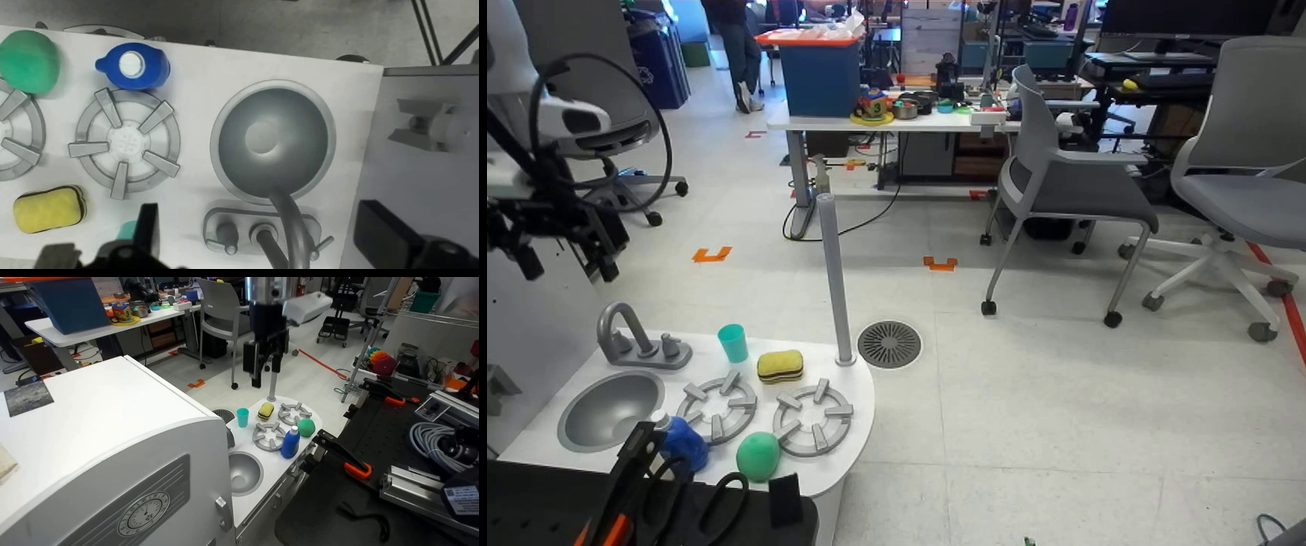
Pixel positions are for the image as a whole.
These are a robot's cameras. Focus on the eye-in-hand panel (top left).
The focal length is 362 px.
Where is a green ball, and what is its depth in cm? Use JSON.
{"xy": [28, 62], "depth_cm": 41.4}
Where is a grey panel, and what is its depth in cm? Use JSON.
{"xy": [416, 183], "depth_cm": 37.2}
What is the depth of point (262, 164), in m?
0.486
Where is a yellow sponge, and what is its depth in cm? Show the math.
Position in the image: (48, 210)
Edges: (14, 217), (84, 202)
Apparent span = √((84 − 14)² + (217 − 202)²) = 72 px
Physical span ≈ 8.8 cm
Distance = focal length × physical span ÷ apparent span = 362 × 8.8 ÷ 72 = 44.2 cm
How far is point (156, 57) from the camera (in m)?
0.391
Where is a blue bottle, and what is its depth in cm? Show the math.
Position in the image: (154, 66)
Edges: (132, 42), (132, 90)
Apparent span = 90 − 42 = 48 px
Physical span ≈ 5.0 cm
Distance = focal length × physical span ÷ apparent span = 362 × 5.0 ÷ 48 = 37.7 cm
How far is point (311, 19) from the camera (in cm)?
94.2
